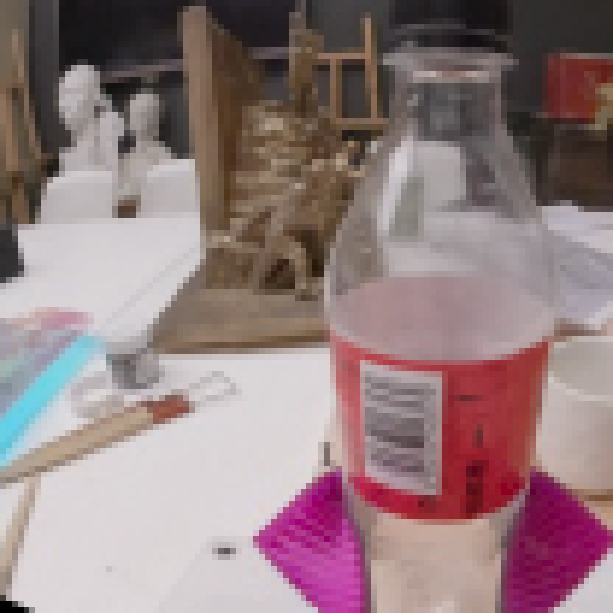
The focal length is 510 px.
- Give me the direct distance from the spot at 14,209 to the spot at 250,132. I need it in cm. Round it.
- about 240 centimetres
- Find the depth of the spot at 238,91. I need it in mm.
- about 719 millimetres
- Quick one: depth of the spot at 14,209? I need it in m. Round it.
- about 2.48 metres
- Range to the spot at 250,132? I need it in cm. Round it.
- about 70 centimetres
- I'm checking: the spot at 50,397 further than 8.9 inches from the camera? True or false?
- true
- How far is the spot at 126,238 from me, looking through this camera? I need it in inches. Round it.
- about 43 inches
